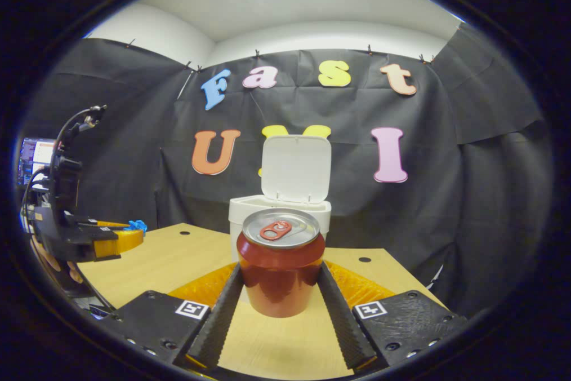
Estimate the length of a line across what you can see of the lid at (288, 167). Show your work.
True size ~ 19.4 cm
Edge pixels: (261, 167), (329, 169)
Size in pixels = sqrt((329 - 261)**2 + (169 - 167)**2) = 68 px
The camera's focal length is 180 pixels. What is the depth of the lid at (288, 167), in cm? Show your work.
Distance from the camera = focal length * true size / size in pixels = 180 * 19.4 / 68 = 51.4 cm
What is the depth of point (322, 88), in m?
0.857
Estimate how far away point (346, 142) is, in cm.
80.4
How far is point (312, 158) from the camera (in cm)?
47.9
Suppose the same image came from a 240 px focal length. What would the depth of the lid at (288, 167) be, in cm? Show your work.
Distance from the camera = focal length * true size / size in pixels = 240 * 19.4 / 68 = 68.5 cm
